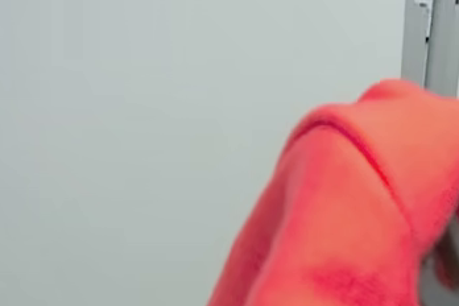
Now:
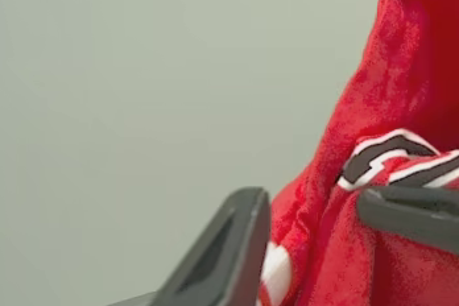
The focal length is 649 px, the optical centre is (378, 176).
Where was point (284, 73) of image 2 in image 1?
[269, 142]
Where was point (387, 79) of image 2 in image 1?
moved
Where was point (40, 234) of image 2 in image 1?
out of view
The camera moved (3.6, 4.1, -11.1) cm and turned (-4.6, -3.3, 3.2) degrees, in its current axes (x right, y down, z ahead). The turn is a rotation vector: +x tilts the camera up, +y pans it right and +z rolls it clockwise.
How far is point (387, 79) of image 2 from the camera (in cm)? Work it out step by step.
In image 1: it moved, so can't triangulate
Depth ~ 17.3 cm
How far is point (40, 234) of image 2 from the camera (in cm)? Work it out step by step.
In image 1: out of view, so can't triangulate
Depth ~ 71.8 cm
